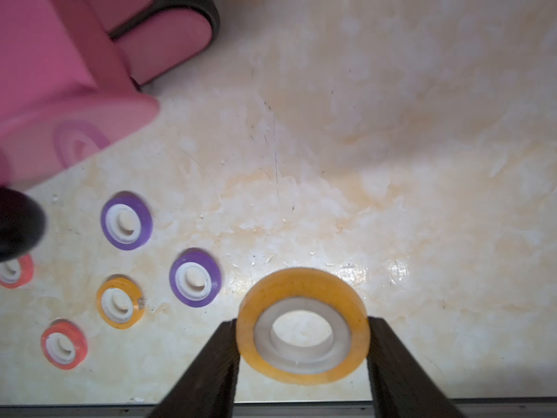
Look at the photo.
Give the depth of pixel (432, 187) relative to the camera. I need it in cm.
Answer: I'd say 19.7 cm.
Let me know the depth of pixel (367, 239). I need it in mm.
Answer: 216 mm.
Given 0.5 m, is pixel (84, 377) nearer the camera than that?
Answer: yes
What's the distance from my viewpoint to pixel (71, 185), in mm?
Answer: Approximately 279 mm.
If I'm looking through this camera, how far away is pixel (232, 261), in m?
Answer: Maybe 0.251 m.
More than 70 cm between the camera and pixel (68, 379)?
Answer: no
